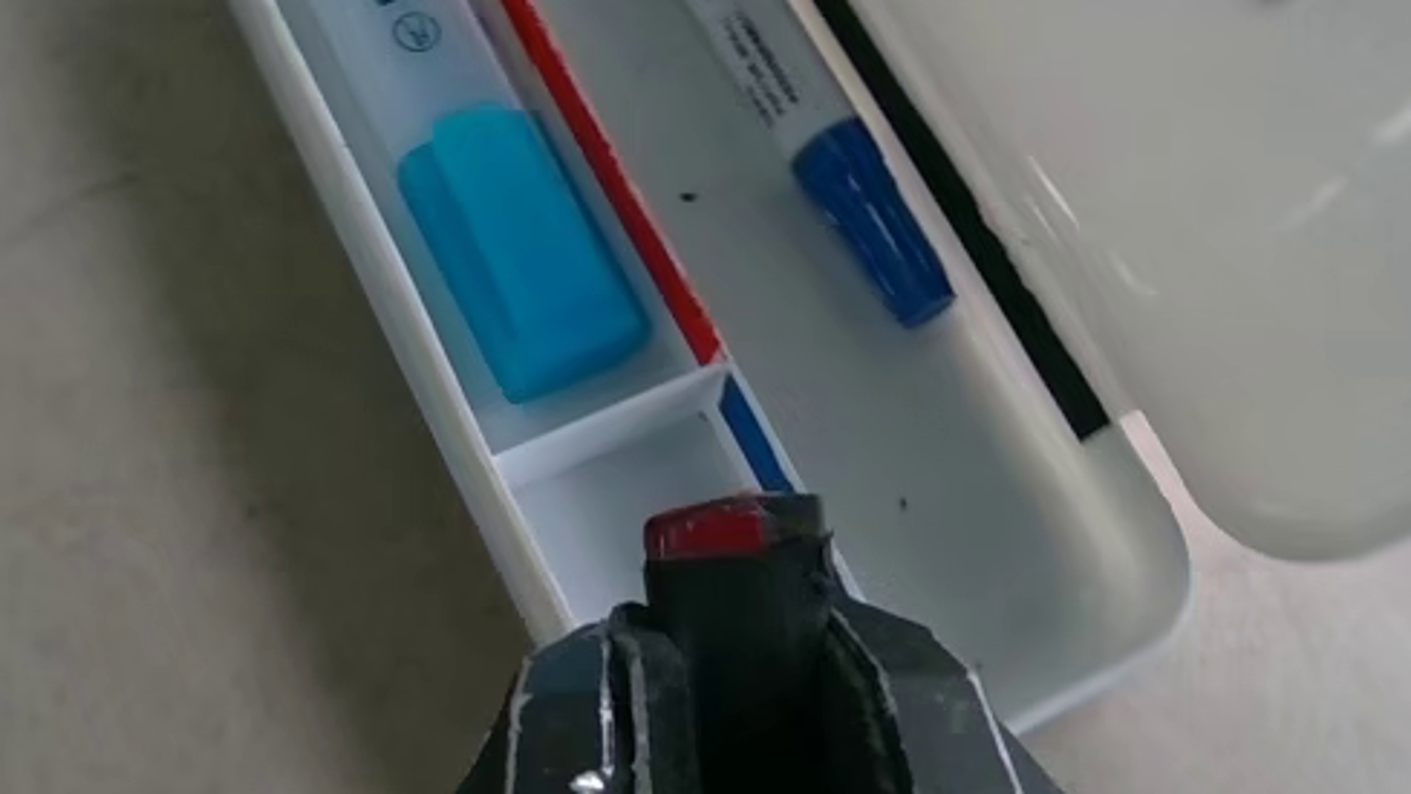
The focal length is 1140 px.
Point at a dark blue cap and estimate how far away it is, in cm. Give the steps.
Location: (844, 177)
Edge pixels: (820, 137), (937, 312)
Size in the image = √((937 - 820)² + (312 - 137)²) = 211 px
Real size ≈ 3.1 cm
Depth = focal length × real size / size in the image = 1140 × 3.1 / 211 = 16.7 cm
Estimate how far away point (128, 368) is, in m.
0.162
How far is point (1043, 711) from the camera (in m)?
0.156
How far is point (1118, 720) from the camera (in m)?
0.163
